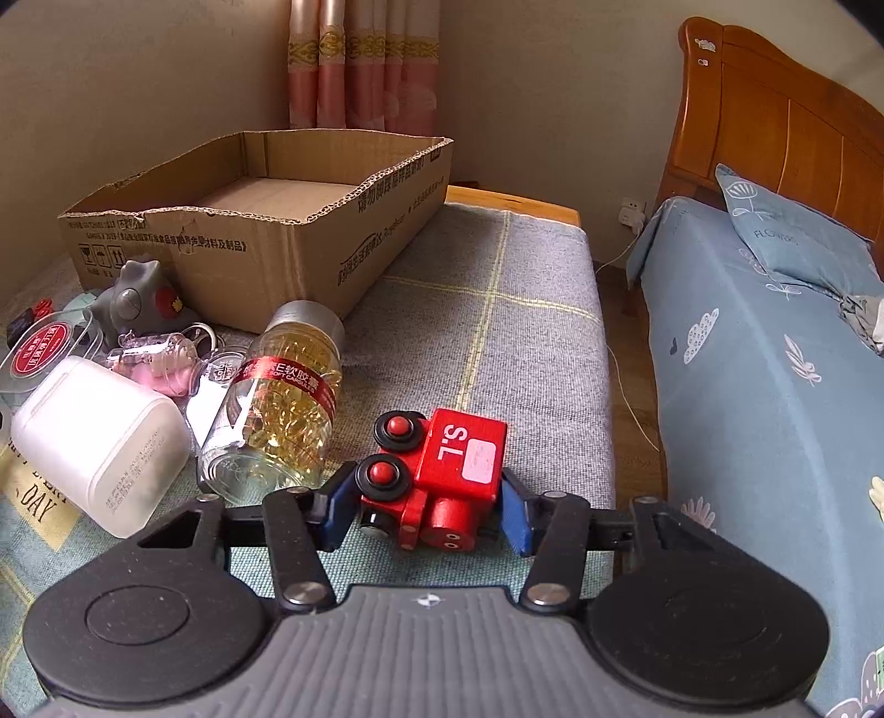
To reach the horizontal middle of the picture, the cardboard box seen at [256, 222] must slide right.
Since the grey figurine seen at [142, 302] won't move, the red toy train seen at [431, 484] must go to the left in the image to meet it.
Vertical direction in the photo, the cardboard box seen at [256, 222] to the red toy train seen at [431, 484]: down.
If the robot picked up the cardboard box seen at [256, 222], it would carry it to the white bottle seen at [111, 442] by moving it to the left in the frame.
